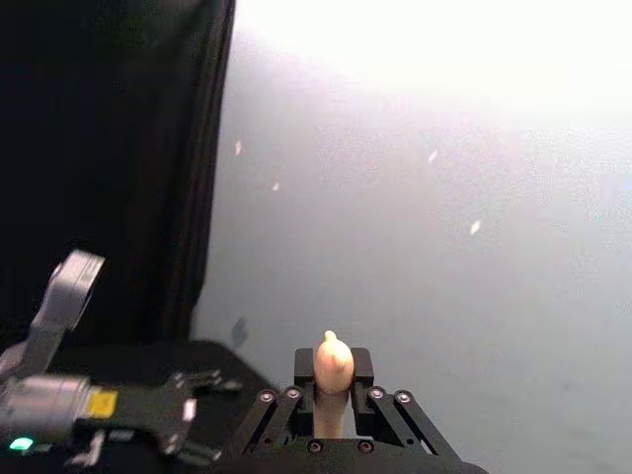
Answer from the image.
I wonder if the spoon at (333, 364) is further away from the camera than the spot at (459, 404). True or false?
False
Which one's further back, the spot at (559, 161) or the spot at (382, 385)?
spot at (382, 385)
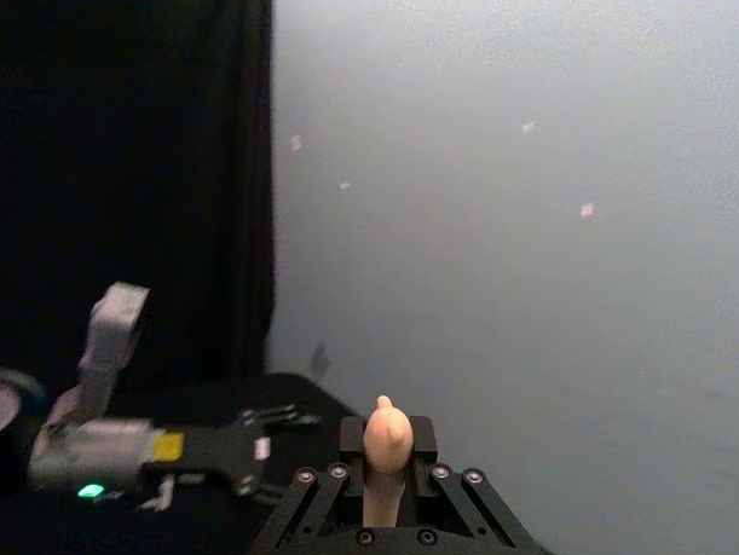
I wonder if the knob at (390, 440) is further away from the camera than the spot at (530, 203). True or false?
False
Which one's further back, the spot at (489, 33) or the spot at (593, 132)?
spot at (489, 33)
